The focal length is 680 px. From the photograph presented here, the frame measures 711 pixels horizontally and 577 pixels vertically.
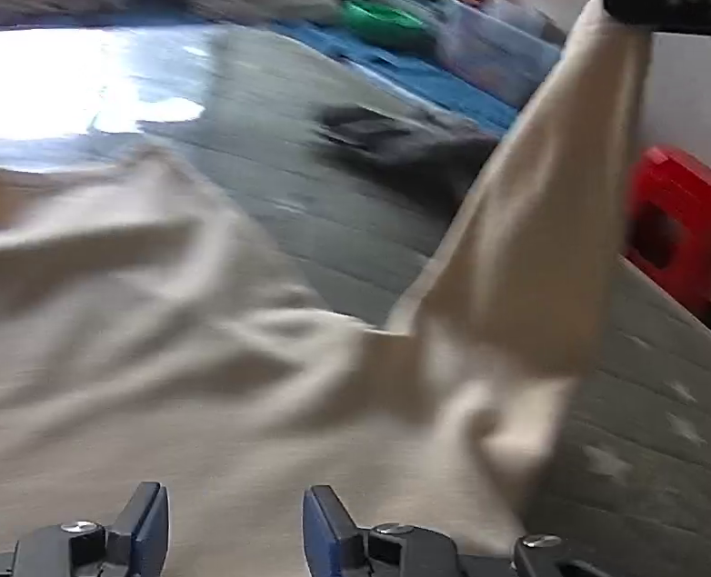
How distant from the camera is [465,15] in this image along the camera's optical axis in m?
2.118

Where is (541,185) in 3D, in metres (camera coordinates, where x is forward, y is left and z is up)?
(0.257, -0.074, 0.040)

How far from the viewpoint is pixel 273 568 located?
19.6cm

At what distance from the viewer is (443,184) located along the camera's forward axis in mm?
487

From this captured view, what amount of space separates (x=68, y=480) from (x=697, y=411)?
1.165ft

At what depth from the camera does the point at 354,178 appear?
0.477 meters

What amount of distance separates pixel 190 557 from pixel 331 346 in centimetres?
11.8

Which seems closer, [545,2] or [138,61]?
[138,61]

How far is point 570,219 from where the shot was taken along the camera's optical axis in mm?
257

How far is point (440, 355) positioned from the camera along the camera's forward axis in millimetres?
292

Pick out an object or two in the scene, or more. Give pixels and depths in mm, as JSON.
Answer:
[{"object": "red stool", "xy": [678, 224], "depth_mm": 1742}, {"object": "grey quilted table", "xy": [642, 406], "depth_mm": 361}, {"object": "cream shirt", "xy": [15, 352], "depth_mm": 233}]

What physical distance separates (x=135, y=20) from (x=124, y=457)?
190.5 centimetres

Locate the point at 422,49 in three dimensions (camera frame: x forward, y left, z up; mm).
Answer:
(2268, -254, 834)

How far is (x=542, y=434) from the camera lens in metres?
0.268

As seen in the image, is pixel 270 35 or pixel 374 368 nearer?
pixel 374 368

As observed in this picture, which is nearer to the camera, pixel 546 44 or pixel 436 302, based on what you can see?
pixel 436 302

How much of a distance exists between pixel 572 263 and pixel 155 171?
0.763ft

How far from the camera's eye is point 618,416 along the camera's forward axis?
0.344 m
